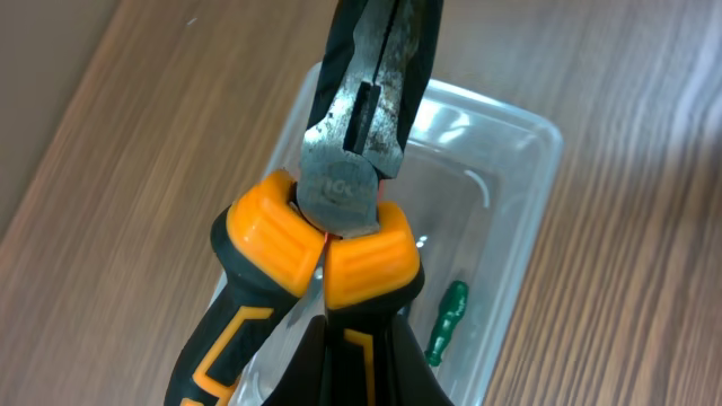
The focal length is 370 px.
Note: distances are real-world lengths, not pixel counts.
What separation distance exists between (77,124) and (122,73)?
7.7cm

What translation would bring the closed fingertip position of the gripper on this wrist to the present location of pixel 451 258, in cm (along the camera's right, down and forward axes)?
(8.0, 1.5, 23.2)

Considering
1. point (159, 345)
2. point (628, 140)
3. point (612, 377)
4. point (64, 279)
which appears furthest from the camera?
point (64, 279)

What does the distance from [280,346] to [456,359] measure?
6.20 inches

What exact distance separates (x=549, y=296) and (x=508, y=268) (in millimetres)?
41

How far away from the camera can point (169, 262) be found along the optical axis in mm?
368

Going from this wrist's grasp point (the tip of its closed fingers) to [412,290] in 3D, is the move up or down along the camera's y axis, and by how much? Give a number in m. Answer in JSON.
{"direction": "up", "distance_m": 0.017}

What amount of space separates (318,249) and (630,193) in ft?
1.13

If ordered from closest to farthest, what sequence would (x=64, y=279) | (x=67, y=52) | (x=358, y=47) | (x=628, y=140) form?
(x=358, y=47)
(x=628, y=140)
(x=64, y=279)
(x=67, y=52)

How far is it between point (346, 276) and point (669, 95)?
0.39m

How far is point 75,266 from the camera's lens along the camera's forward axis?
38.3 cm

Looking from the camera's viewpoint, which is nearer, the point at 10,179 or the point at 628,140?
the point at 628,140

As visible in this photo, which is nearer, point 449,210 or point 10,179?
point 449,210

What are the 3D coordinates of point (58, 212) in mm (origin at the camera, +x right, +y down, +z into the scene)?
(-334, 10, 397)

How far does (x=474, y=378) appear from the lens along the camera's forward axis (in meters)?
0.31

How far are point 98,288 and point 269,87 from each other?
27.3 centimetres

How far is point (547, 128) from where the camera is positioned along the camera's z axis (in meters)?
0.23

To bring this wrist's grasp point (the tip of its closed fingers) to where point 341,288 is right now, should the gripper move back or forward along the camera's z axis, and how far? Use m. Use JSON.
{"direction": "back", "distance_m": 0.026}

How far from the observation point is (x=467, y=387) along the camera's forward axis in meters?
0.31

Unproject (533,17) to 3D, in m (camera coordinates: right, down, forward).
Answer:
(0.166, -0.182, 0.354)

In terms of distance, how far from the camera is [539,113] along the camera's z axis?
0.34 meters

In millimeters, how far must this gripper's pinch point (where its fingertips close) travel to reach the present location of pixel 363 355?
22

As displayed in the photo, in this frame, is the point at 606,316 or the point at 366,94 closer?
the point at 366,94

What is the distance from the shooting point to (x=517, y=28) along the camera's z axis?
354 millimetres

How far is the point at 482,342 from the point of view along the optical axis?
31.1cm

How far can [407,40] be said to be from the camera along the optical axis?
6.7cm

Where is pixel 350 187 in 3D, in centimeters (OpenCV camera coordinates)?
(-0.2, -0.3, 6.8)
